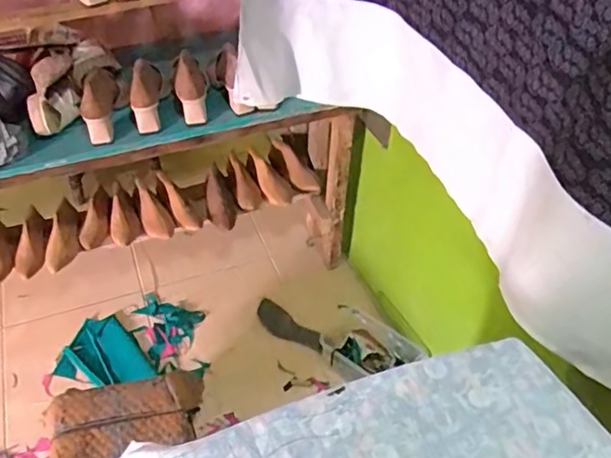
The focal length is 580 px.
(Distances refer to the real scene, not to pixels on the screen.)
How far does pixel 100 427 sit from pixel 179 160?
1.13m

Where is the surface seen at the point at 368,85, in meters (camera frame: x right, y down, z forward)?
(0.145, -0.336, 1.396)

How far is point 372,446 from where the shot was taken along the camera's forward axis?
0.64m

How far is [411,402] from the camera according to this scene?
68.4 centimetres

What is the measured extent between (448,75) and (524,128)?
17.36 inches

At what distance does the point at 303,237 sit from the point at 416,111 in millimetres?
666

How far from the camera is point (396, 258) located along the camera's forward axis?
7.301 ft

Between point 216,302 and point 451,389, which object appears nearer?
point 451,389

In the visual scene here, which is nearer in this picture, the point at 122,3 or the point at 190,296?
the point at 122,3

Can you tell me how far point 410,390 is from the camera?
69.5 cm

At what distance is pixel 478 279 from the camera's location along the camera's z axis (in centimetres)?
217.3

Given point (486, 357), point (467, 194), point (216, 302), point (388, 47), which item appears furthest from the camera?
point (216, 302)

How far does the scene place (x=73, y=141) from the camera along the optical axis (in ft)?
4.01

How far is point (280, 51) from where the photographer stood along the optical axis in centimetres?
130.1

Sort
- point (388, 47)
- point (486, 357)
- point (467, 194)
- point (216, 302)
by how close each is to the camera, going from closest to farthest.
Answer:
point (486, 357), point (467, 194), point (388, 47), point (216, 302)

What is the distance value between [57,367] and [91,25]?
90.6 centimetres

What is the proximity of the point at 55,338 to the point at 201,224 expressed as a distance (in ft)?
1.85

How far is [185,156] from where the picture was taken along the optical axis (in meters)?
2.05

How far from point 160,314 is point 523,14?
1221mm

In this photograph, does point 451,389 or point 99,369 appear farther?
point 99,369

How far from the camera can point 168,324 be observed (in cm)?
162.7

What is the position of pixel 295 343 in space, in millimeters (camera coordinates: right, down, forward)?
(-31, 311, 1566)

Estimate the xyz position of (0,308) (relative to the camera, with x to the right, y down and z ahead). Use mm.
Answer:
(-896, 232, 1638)
